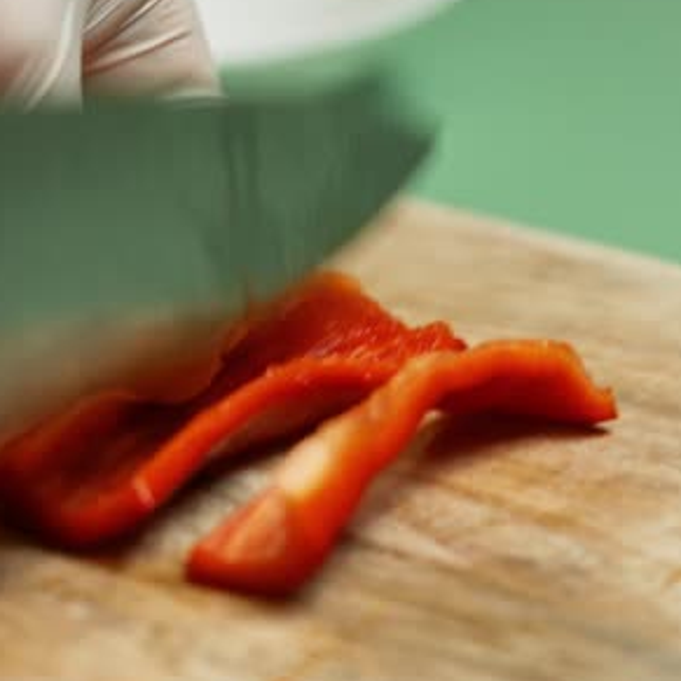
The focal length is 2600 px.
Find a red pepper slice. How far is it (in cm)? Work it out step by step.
Location: (223, 420)
Edge pixels: (8, 504), (443, 326)
Span in the image = √((443 − 8)² + (504 − 326)²) = 470 px
Actual span ≈ 6.0 cm
Depth = focal length × actual span / span in the image = 2600 × 6.0 / 470 = 33.2 cm
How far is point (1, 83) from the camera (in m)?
0.351
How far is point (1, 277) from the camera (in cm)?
28.6
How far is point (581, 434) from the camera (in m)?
0.350
